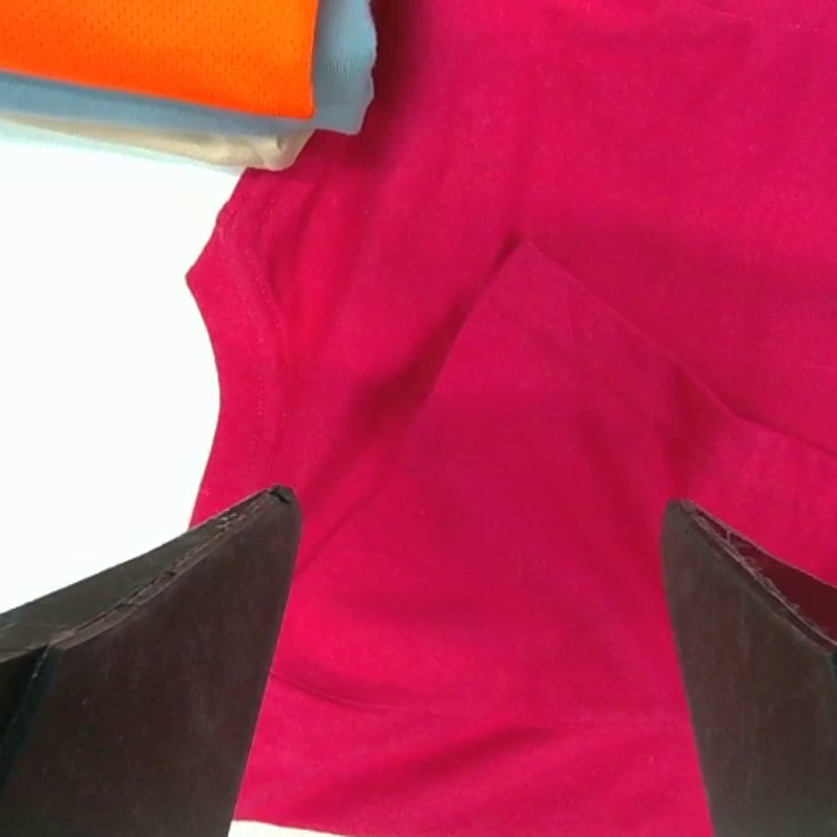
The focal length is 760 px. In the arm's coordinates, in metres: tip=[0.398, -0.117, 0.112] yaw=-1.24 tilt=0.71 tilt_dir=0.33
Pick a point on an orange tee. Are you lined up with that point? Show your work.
Orange tee: pixel (63, 35)
Going straight down, the gripper lands at: (486, 427)
Offset right in the picture ~ -0.079 m
Offset up in the picture ~ 0.092 m
Picture right, in the arm's axes = (cos(yaw), sin(yaw)) = (cos(-1.24), sin(-1.24)) = (0.325, -0.946)
Picture up, in the arm's axes = (-sin(yaw), cos(yaw)) = (0.946, 0.325)
Move = offset right * picture right + offset up * picture up = -0.079 * (0.325, -0.946) + 0.092 * (0.946, 0.325) = (0.061, 0.105) m
New position = tip + move = (0.398, -0.117) + (0.061, 0.105) = (0.459, -0.012) m
Distance to move = sqrt(0.061**2 + 0.105**2) = 0.121 m
Lined up (within 0.02 m)? 0.121 >= 0.02, so no
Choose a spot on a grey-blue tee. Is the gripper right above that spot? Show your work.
Grey-blue tee: pixel (351, 61)
Going straight down, the gripper lands at: (486, 427)
Offset right in the picture ~ -0.028 m
Offset up in the picture ~ 0.093 m
Picture right, in the arm's axes = (cos(yaw), sin(yaw)) = (cos(-1.24), sin(-1.24)) = (0.325, -0.946)
Picture up, in the arm's axes = (-sin(yaw), cos(yaw)) = (0.946, 0.325)
Move = offset right * picture right + offset up * picture up = -0.028 * (0.325, -0.946) + 0.093 * (0.946, 0.325) = (0.079, 0.057) m
New position = tip + move = (0.398, -0.117) + (0.079, 0.057) = (0.477, -0.060) m
Distance to move = sqrt(0.079**2 + 0.057**2) = 0.097 m
Lined up (within 0.02 m)? 0.097 >= 0.02, so no
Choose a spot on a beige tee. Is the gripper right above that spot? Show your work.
Beige tee: pixel (166, 140)
Going straight down, the gripper lands at: (486, 427)
Offset right in the picture ~ -0.079 m
Offset up in the picture ~ 0.080 m
Picture right, in the arm's axes = (cos(yaw), sin(yaw)) = (cos(-1.24), sin(-1.24)) = (0.325, -0.946)
Picture up, in the arm's axes = (-sin(yaw), cos(yaw)) = (0.946, 0.325)
Move = offset right * picture right + offset up * picture up = -0.079 * (0.325, -0.946) + 0.080 * (0.946, 0.325) = (0.050, 0.101) m
New position = tip + move = (0.398, -0.117) + (0.050, 0.101) = (0.448, -0.016) m
Distance to move = sqrt(0.050**2 + 0.101**2) = 0.113 m
Lined up (within 0.02 m)? 0.113 >= 0.02, so no
